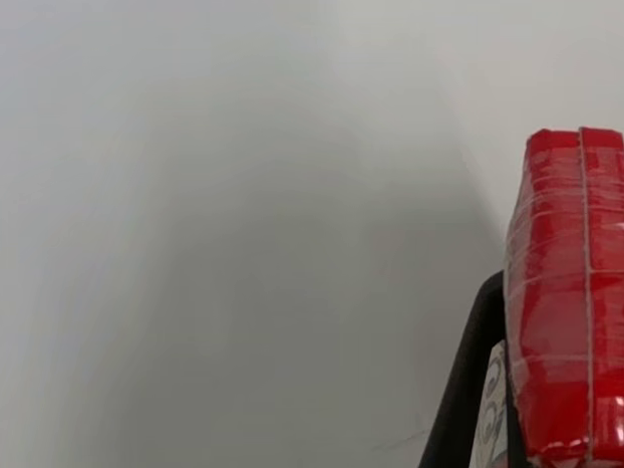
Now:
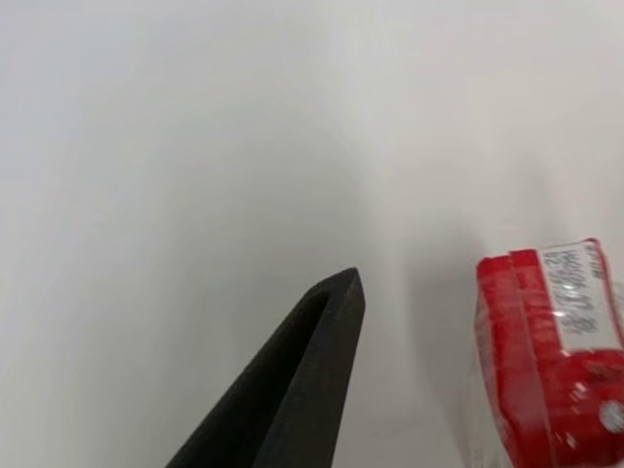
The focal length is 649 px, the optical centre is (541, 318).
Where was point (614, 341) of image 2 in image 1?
moved
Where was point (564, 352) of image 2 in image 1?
moved
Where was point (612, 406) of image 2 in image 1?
moved
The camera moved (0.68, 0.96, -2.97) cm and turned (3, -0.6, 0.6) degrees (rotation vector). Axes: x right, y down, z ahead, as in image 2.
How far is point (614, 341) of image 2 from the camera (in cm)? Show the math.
In image 1: it moved, so can't triangulate
Estimated depth: about 13.2 cm
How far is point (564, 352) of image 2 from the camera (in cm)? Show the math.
In image 1: it moved, so can't triangulate
Estimated depth: about 13.0 cm
